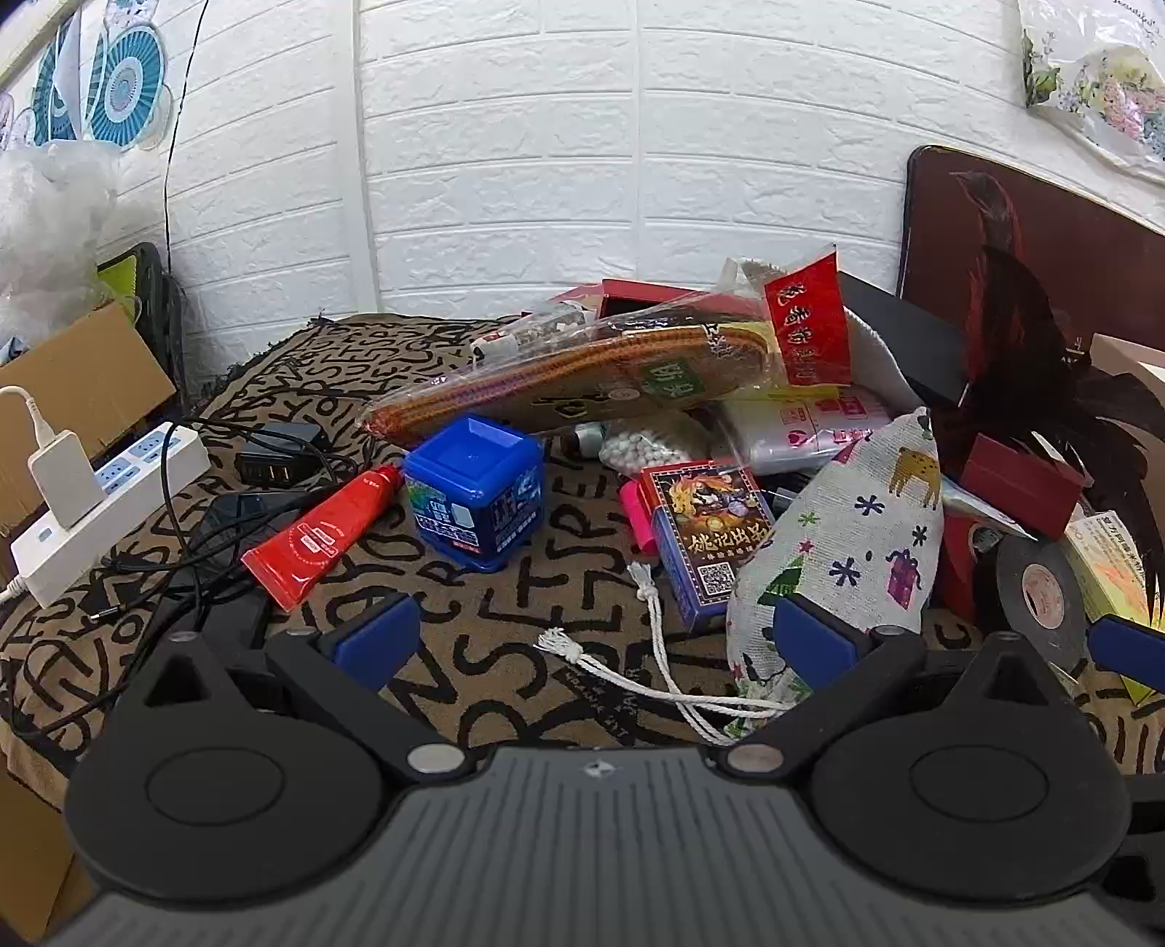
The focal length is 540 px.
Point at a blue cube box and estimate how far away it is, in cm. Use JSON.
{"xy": [474, 489], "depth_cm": 22.7}
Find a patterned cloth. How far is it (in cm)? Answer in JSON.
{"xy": [510, 627], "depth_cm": 22.3}
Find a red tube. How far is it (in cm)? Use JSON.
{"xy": [321, 532], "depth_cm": 25.0}
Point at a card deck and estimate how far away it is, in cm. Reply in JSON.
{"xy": [707, 540], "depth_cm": 24.1}
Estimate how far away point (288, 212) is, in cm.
51.4
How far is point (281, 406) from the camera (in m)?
0.40
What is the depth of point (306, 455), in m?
0.33
